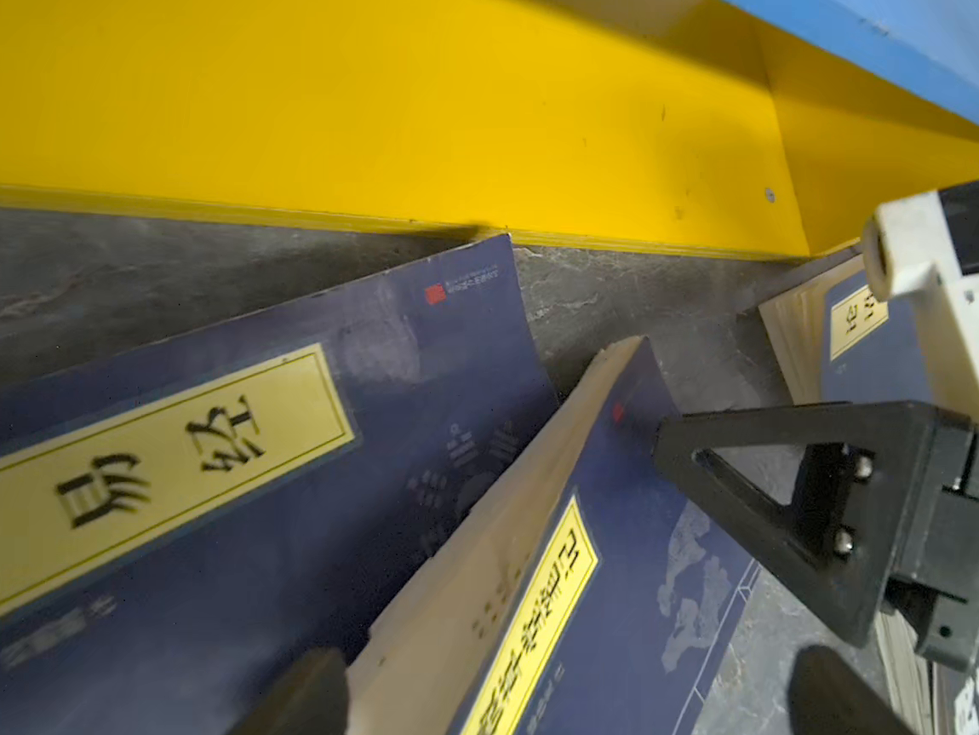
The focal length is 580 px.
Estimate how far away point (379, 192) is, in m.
0.20
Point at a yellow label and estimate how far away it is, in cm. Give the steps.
Pixel: (10, 527)
Opposite edges: (104, 419), (151, 541)
Size in the image = sqrt((151 - 104)^2 + (541 - 419)^2) = 131 px
Real size ≈ 3.0 cm
Depth = focal length * real size / size in the image = 580 * 3.0 / 131 = 13.3 cm
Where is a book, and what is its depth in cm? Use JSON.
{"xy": [532, 673], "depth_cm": 17.1}
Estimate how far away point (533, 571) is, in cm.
17.2
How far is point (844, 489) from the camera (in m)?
0.17
